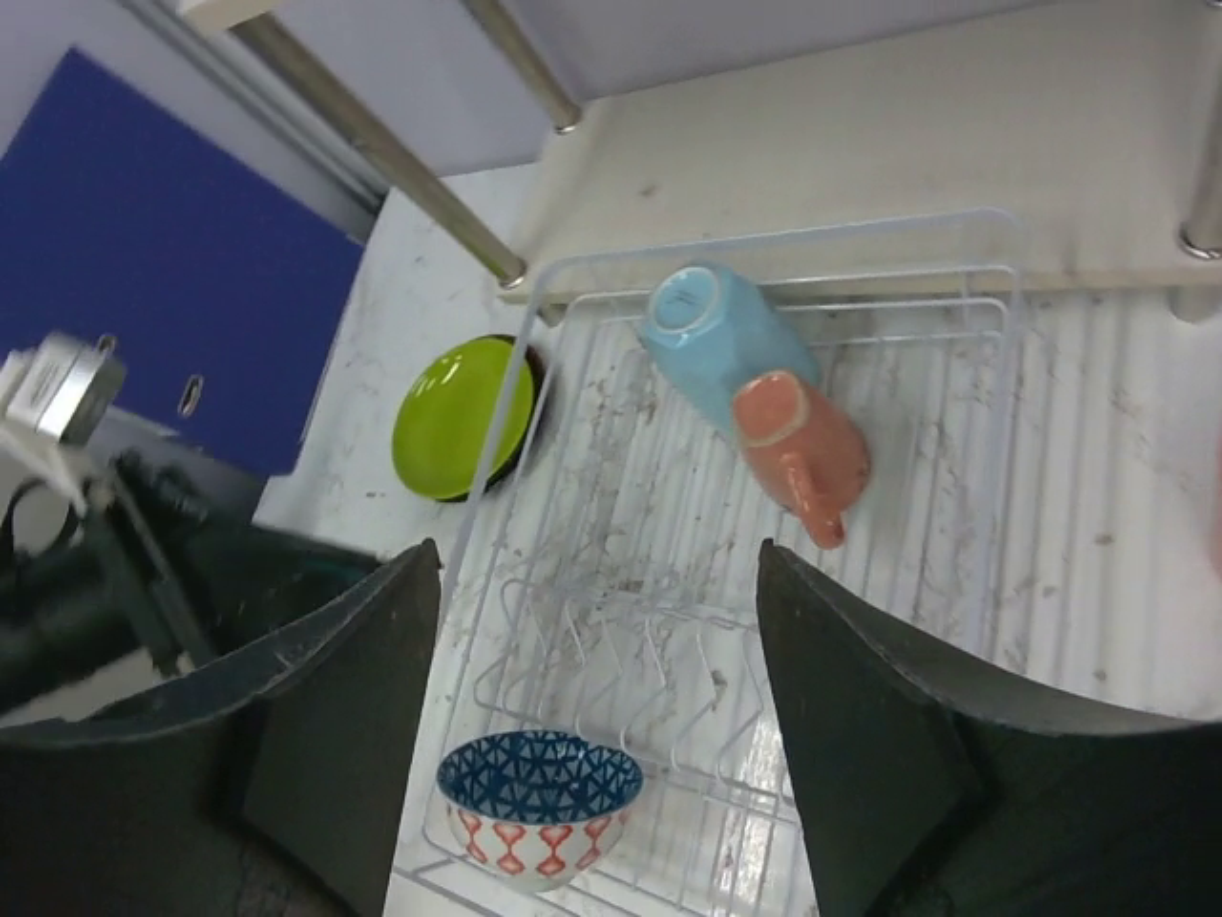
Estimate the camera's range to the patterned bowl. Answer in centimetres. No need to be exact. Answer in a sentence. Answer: The patterned bowl appears at a camera distance of 47cm.
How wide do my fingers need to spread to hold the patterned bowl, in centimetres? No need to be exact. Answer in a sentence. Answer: From the image, the width of the patterned bowl is estimated at 11cm.
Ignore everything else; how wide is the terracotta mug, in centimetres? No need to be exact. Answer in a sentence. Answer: The terracotta mug is approximately 6cm in width.
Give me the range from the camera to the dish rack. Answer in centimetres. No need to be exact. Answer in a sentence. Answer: The z-distance from the camera to the dish rack is 53cm.
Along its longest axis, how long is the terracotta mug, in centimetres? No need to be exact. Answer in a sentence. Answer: Tip to tip, the terracotta mug measures about 9cm.
